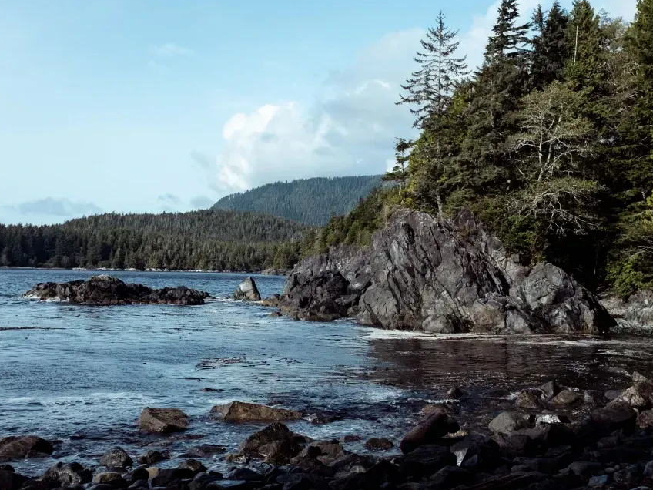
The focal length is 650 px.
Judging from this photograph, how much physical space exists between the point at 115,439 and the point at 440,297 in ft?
105

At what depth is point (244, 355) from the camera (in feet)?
104

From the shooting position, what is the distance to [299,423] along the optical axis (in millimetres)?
17221

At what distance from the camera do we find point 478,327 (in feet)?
136

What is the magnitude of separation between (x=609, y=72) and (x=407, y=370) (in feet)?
137

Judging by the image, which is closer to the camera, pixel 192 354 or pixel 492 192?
pixel 192 354

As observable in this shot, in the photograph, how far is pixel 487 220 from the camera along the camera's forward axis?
48.1m

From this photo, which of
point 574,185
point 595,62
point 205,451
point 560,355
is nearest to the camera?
point 205,451

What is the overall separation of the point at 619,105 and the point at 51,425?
47.6 meters

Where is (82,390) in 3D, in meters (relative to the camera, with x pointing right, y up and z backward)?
(-8.25, -4.93, -22.14)

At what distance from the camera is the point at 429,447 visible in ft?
44.9

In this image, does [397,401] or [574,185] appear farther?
[574,185]

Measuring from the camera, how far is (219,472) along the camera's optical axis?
12792 mm

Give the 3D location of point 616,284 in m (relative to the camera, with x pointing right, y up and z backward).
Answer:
(21.32, -2.92, -46.92)

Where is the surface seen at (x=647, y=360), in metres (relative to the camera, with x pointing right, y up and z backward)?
(13.75, -4.97, -27.29)

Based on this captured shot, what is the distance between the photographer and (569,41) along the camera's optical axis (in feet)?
198

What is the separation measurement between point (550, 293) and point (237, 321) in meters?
25.0

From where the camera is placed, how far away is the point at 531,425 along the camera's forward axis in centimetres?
1563

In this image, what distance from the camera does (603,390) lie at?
69.5ft

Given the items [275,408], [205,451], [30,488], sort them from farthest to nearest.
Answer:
1. [275,408]
2. [205,451]
3. [30,488]

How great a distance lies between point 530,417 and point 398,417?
3604 mm

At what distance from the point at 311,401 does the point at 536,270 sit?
27605mm
